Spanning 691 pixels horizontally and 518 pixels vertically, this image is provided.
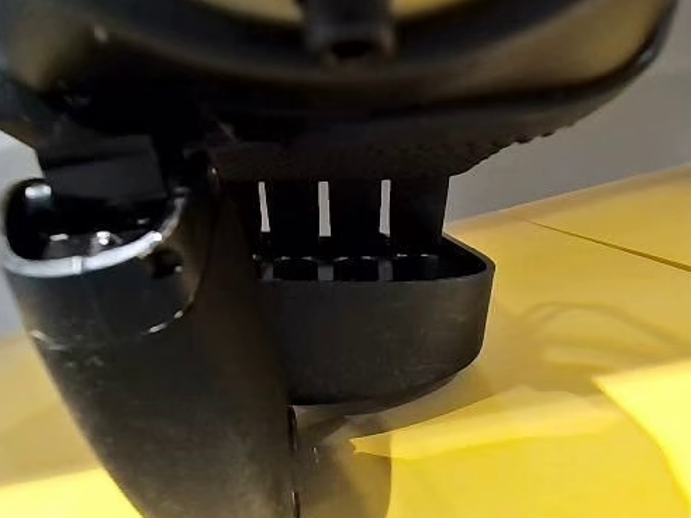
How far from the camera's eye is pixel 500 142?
2.52 inches

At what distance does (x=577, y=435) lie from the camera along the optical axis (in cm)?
8.8

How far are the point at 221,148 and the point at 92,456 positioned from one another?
11.7 centimetres

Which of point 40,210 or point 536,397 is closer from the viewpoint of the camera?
point 40,210

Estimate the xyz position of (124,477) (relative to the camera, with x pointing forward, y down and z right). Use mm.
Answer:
(58, 32, -32)

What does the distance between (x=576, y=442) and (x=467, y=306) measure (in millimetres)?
35

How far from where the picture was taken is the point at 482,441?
0.092m

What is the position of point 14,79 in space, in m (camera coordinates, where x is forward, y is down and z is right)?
(0.051, -0.022, -0.040)

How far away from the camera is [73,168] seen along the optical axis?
53 millimetres

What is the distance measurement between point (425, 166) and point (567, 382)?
0.070 m

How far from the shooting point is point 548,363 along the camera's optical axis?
0.385 ft

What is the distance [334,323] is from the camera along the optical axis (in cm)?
8.9

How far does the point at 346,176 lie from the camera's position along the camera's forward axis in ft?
0.247

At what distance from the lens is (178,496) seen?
60 mm

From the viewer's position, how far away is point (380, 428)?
0.103m

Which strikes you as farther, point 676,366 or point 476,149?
point 676,366

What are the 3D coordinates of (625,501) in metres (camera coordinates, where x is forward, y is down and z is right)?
(0.070, 0.040, 0.046)

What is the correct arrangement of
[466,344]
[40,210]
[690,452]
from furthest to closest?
1. [466,344]
2. [690,452]
3. [40,210]

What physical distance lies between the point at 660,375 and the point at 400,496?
0.068 m

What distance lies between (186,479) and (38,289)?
3.4 cm

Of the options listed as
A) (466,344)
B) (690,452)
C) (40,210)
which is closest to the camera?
(40,210)

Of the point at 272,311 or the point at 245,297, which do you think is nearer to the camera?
the point at 245,297

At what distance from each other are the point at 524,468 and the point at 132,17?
9.4cm
